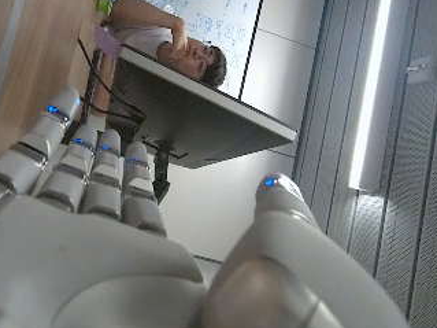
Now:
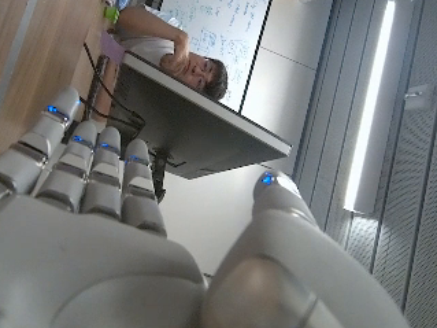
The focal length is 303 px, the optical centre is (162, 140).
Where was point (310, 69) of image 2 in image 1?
[309, 48]
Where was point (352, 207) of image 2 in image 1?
[357, 185]
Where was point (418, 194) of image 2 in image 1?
[424, 168]
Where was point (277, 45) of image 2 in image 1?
[274, 26]
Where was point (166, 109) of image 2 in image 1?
[166, 101]
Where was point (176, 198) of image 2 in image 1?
[181, 187]
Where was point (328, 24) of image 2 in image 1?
[325, 0]
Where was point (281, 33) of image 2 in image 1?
[278, 13]
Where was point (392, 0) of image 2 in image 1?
out of view
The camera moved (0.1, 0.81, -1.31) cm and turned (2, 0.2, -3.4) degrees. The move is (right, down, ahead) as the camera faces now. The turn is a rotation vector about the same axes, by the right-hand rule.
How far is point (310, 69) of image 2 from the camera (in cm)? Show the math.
Same point in image 1: (309, 48)
Lens distortion: small, but non-square pixels can throw off triangulation
Estimated depth ~ 241.3 cm
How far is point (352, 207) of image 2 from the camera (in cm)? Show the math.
Same point in image 1: (357, 185)
Lens distortion: small, but non-square pixels can throw off triangulation
Estimated depth ~ 169.3 cm
